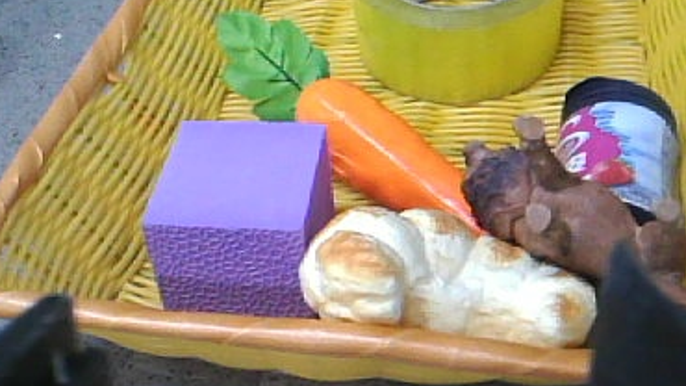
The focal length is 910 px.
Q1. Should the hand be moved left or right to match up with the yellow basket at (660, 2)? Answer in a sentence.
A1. Measured against the claw, the yellow basket at (660, 2) lies right.

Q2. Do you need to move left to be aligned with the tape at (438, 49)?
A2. no

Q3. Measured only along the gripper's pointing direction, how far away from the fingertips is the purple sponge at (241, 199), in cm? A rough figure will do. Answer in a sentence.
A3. The along-axis distance from the fingertips to the purple sponge at (241, 199) works out to 20 centimetres.

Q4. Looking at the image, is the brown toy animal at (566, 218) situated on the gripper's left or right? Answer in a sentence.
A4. Relative to my fingers, the brown toy animal at (566, 218) is on my right.

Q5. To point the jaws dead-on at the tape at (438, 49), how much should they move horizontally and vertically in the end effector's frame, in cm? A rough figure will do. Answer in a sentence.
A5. The sideways and vertical offset from the gripper's axis to the tape at (438, 49) is 5 centimetres right and 6 centimetres down.

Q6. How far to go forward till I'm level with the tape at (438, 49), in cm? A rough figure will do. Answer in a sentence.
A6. The approach depth from the fingertips to the tape at (438, 49) is about 33 centimetres.

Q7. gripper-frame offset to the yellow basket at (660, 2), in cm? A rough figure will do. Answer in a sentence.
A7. The hand-frame displacement from the fingertips to the yellow basket at (660, 2) is 17 centimetres right, 5 centimetres down and 37 centimetres forward.

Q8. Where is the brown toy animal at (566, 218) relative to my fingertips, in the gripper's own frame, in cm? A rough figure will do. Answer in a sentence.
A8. The fingertips will meet the brown toy animal at (566, 218) after a gripper-frame move of 8 centimetres right, 7 centimetres down and 18 centimetres forward.

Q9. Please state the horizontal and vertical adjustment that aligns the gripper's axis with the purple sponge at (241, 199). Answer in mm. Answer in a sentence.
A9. To center the purple sponge at (241, 199) on the tool axis, the gripper moves 34 millimetres left and 78 millimetres down.

